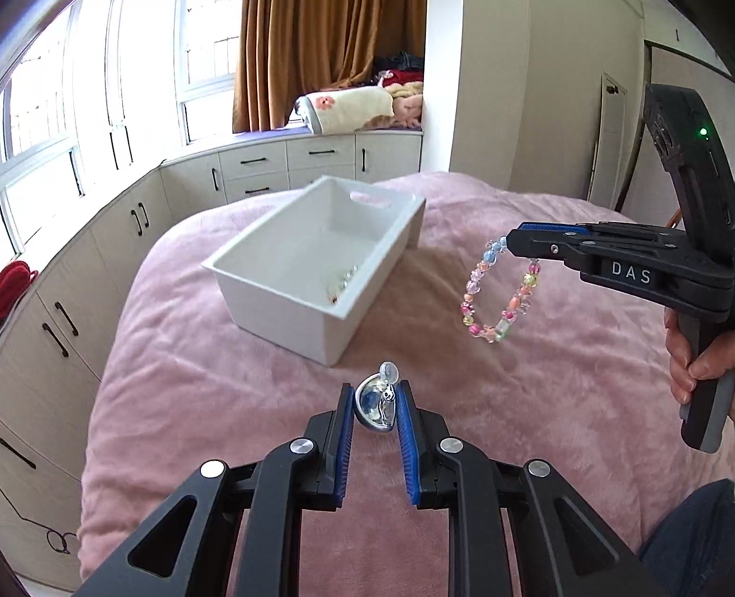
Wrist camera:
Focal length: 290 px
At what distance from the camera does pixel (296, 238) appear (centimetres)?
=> 43.7cm
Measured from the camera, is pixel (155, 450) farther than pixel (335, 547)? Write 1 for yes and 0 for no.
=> 1
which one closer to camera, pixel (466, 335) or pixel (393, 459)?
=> pixel (393, 459)
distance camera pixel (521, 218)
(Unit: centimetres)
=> 50.7cm
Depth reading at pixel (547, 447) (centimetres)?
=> 23.6cm
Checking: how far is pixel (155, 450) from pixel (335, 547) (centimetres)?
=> 20.5cm
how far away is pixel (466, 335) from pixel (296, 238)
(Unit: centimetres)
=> 28.7cm
